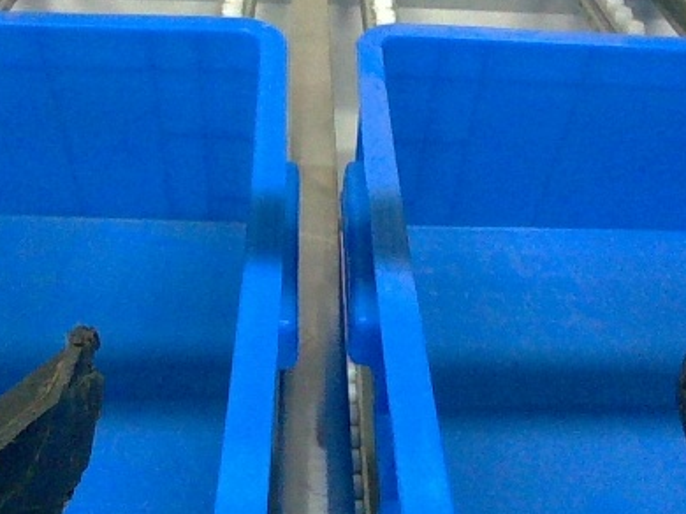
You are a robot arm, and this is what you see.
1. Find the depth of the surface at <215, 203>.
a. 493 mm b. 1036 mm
a. 493 mm
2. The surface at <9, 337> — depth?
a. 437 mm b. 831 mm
a. 437 mm
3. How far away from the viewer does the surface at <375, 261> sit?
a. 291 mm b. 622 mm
a. 291 mm
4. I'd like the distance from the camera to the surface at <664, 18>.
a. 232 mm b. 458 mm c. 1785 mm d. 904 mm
d. 904 mm
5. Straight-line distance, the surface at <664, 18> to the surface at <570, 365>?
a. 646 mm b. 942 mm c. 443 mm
a. 646 mm
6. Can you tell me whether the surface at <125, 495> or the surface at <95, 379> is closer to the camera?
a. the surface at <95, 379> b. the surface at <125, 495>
a. the surface at <95, 379>
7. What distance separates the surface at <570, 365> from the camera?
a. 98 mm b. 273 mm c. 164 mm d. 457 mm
d. 457 mm
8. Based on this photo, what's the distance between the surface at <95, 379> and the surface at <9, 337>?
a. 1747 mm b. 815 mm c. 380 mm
c. 380 mm
